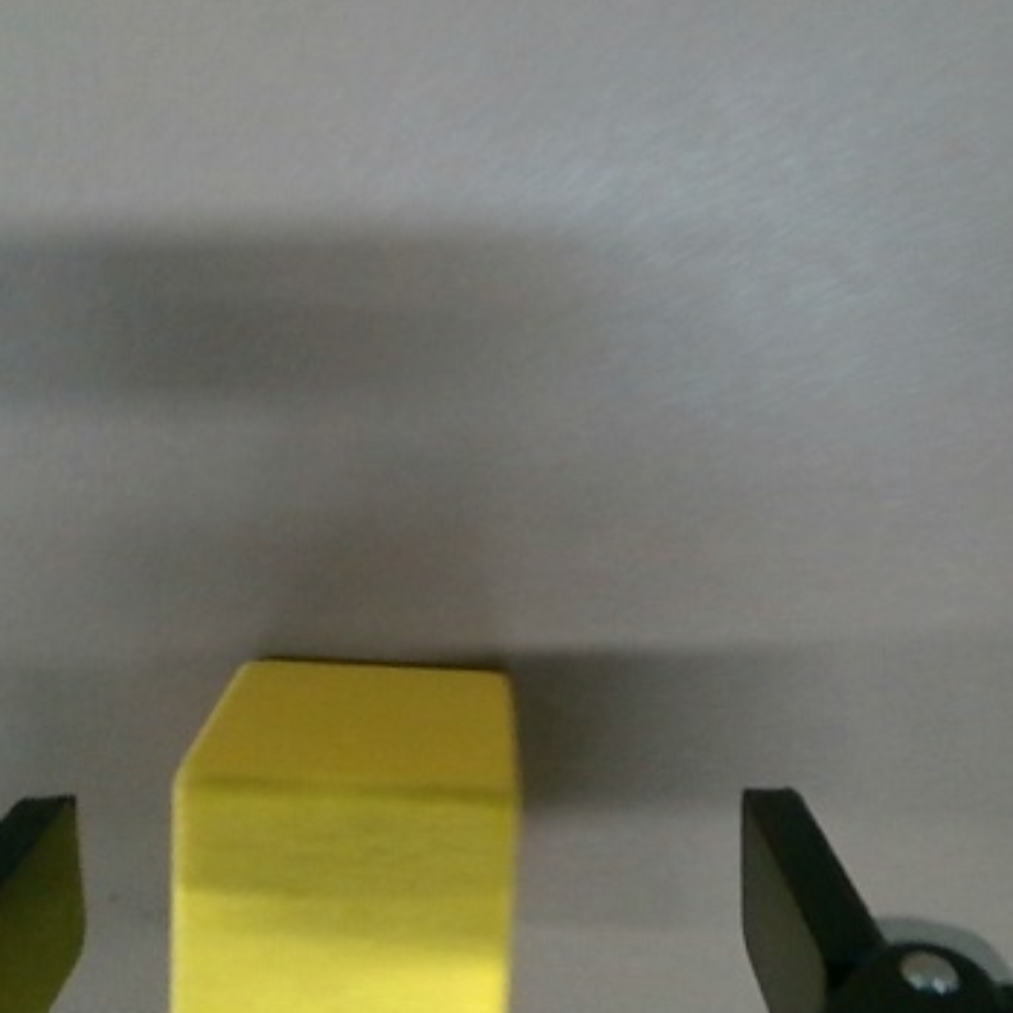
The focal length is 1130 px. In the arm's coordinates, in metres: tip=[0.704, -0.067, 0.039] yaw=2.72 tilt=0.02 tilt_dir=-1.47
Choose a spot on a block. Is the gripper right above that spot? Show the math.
Block: at (349, 880)
Where the gripper would land: (412, 813)
Offset right in the picture ≈ -0.009 m
Offset up in the picture ≈ -0.009 m
Picture right, in the arm's axes = (cos(yaw), sin(yaw)) = (cos(2.72), sin(2.72)) = (-0.912, 0.409)
Picture up, in the arm's axes = (-sin(yaw), cos(yaw)) = (-0.409, -0.912)
Move = offset right × picture right + offset up × picture up = -0.009 × (-0.912, 0.409) + (-0.009) × (-0.409, -0.912) = (0.012, 0.005) m
Goal = tip + move = (0.704, -0.067) + (0.012, 0.005) = (0.716, -0.062) m
Distance to move = √(0.012² + 0.005²) = 0.013 m
Lined up (within 0.02 m)? 0.013 < 0.02, so yes
